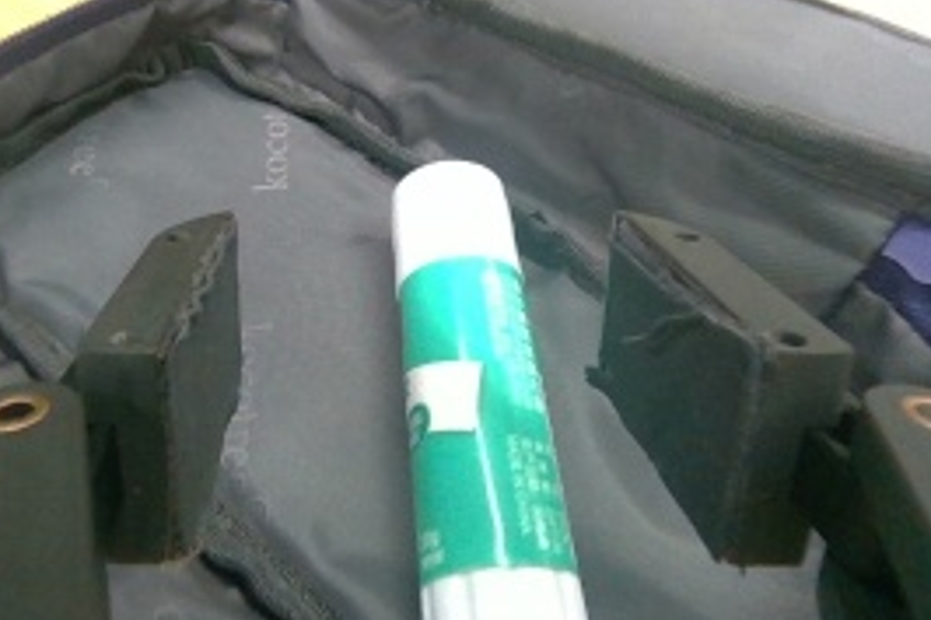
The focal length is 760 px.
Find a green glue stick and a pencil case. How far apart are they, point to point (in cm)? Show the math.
Green glue stick: at (498, 562), depth ~ 11.2 cm
Pencil case: at (481, 26), depth ~ 18.1 cm
Offset in the image plane ~ 9.8 cm
Depth offset = 18.1 - 11.2 = 6.9 cm
Straight-line distance = sqrt(offset in the image plane**2 + depth offset**2) = sqrt(9.8**2 + 6.9**2) = 12.0 cm
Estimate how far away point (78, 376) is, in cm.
6.9
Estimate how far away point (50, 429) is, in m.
0.063
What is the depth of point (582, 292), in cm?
16.9
